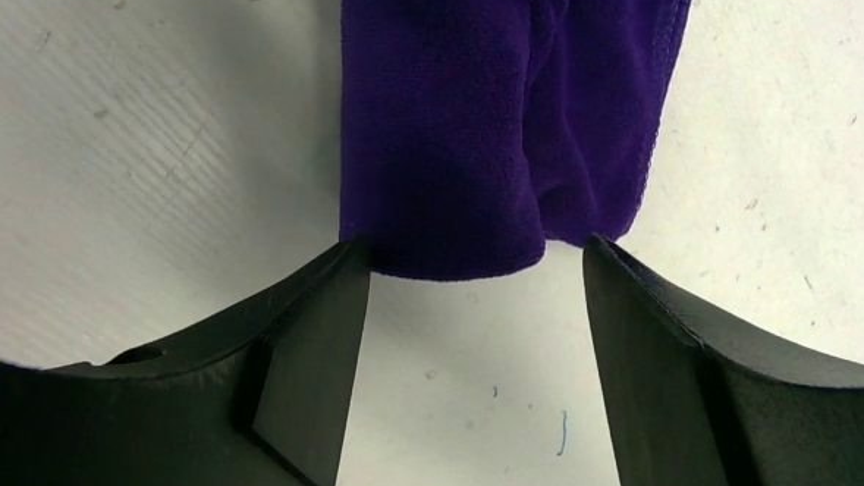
how far do I still have to push forward to be even with the deep purple towel seen at (503, 102)
(in cm) Leave out the unit.
Answer:
2.6
gripper axis vs the deep purple towel seen at (503, 102): inside 5 cm?
Answer:
yes
